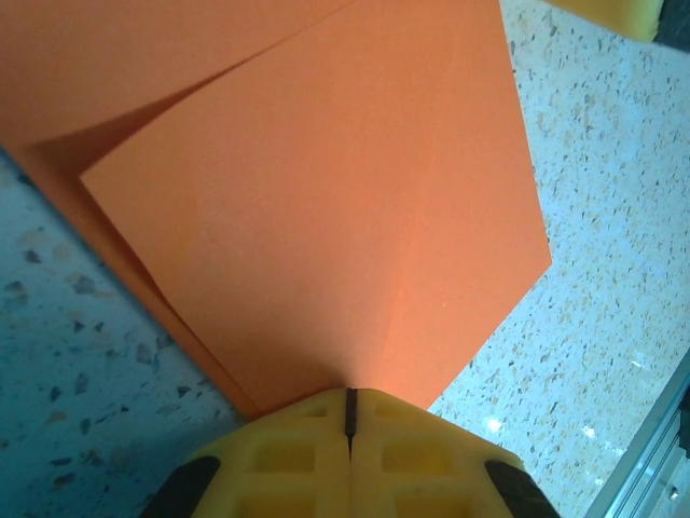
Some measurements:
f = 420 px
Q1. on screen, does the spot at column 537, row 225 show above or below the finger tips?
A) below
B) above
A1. B)

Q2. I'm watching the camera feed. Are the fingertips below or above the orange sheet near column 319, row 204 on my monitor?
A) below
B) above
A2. A)

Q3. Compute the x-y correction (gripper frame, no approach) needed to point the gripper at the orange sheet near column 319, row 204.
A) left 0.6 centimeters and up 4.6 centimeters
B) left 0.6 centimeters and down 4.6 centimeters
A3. A)

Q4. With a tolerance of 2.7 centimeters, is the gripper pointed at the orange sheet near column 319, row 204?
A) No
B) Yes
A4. A)

